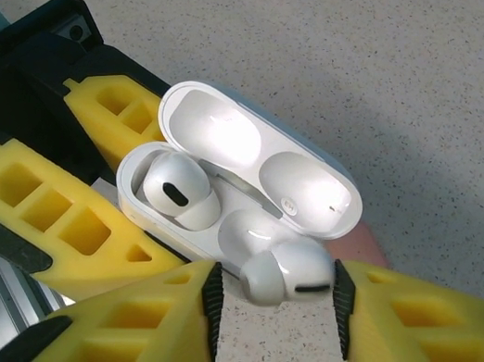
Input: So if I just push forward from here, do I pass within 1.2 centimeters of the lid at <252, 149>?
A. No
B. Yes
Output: A
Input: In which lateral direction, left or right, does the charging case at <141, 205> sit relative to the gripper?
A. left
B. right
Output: A
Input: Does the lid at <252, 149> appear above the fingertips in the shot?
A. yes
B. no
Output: A
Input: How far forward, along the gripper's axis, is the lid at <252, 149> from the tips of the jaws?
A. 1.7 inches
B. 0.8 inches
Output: B
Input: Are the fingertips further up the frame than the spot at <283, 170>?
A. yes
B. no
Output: B
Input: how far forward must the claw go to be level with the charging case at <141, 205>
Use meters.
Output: 0.008 meters
